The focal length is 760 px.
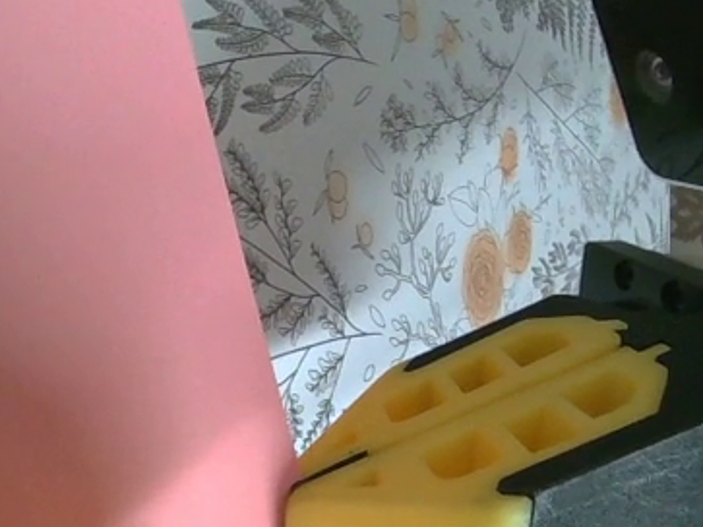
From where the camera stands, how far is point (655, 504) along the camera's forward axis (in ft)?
0.348

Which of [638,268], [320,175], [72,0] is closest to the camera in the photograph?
[72,0]

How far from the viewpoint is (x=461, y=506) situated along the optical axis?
10.3 centimetres

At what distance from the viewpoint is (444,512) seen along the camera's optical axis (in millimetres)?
104

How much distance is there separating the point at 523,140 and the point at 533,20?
53 mm

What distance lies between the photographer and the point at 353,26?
219 millimetres

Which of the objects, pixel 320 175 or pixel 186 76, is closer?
pixel 186 76

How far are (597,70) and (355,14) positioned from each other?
0.244m

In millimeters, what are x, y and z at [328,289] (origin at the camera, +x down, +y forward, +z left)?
(7, 210, 7)

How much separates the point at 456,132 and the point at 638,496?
0.618ft

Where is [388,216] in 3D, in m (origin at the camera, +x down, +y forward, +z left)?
(-0.014, 0.237, -0.011)

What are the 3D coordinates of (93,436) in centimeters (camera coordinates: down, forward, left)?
(2.3, 9.5, 3.4)

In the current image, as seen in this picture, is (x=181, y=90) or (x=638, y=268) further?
(x=638, y=268)

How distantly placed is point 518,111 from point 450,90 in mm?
65

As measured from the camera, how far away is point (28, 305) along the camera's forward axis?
8.9cm

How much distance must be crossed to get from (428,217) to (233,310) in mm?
157

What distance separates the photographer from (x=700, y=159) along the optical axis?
0.134 meters

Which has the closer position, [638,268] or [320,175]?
[638,268]

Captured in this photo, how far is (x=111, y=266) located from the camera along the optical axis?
0.096m

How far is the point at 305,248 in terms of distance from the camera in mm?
200

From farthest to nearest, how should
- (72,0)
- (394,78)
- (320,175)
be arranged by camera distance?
1. (394,78)
2. (320,175)
3. (72,0)

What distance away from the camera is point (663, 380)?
117mm

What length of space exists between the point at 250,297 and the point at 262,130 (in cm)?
8.1
